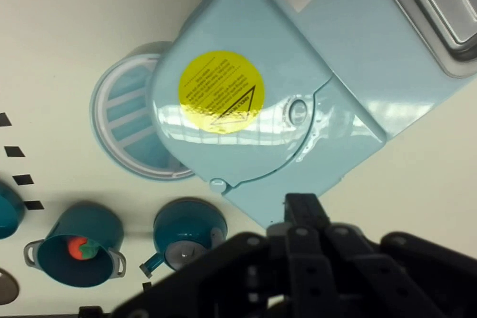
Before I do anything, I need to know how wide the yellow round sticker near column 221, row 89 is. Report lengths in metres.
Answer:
0.064 m
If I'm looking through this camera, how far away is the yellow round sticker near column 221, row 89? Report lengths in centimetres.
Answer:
26.1 cm
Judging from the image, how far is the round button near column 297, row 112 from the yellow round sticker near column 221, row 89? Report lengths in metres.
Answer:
0.061 m
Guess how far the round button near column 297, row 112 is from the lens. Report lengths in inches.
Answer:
10.6 in
